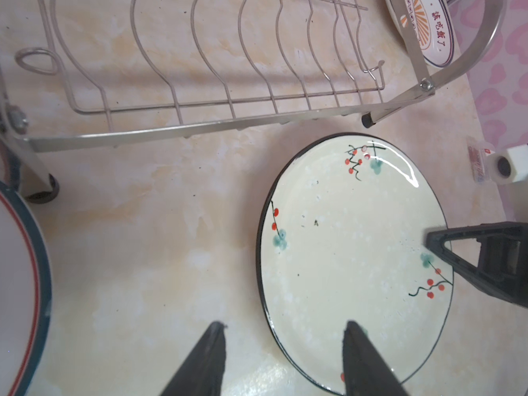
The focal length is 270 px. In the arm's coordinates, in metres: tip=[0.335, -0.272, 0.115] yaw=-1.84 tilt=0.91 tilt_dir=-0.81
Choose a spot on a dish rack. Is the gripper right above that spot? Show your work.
Dish rack: pixel (343, 89)
Going straight down, the gripper lands at: (191, 306)
Error right in the picture ≈ 0.155 m
Error up in the picture ≈ 0.211 m
Picture right, in the arm's axes = (cos(yaw), sin(yaw)) = (cos(-1.84), sin(-1.84)) = (-0.266, -0.964)
Picture up, in the arm's axes = (-sin(yaw), cos(yaw)) = (0.964, -0.266)
Move = error right × picture right + error up × picture up = 0.155 × (-0.266, -0.964) + 0.211 × (0.964, -0.266) = (0.162, -0.206) m
New position = tip + move = (0.335, -0.272) + (0.162, -0.206) = (0.497, -0.478) m
Length of the move = √(0.162² + (-0.206)²) = 0.262 m
Lined up (within 0.02 m)? 0.262 ≥ 0.02, so no
